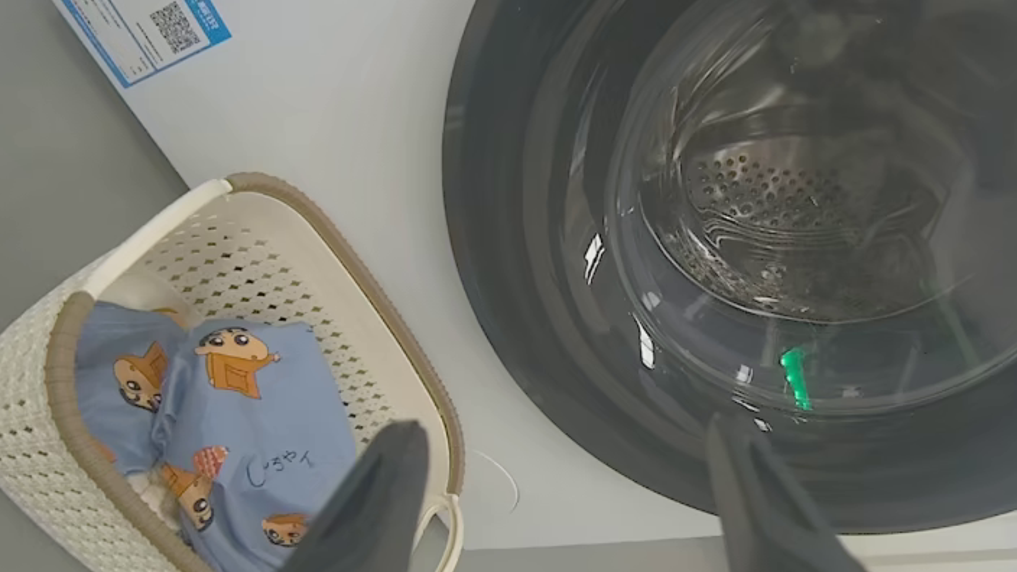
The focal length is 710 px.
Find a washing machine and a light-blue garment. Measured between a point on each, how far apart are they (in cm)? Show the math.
Washing machine: at (923, 132), depth ≈ 43.8 cm
Light-blue garment: at (243, 439), depth ≈ 43.2 cm
Offset across the image ≈ 45.8 cm
Depth offset = 43.8 - 43.2 = 0.6 cm
Total distance = √(offset across the image² + depth offset²) = √(45.8² + 0.6²) = 45.8 cm
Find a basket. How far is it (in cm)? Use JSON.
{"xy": [243, 254], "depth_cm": 49.6}
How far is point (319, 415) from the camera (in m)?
0.497
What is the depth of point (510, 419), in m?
0.606
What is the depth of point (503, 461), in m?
0.643
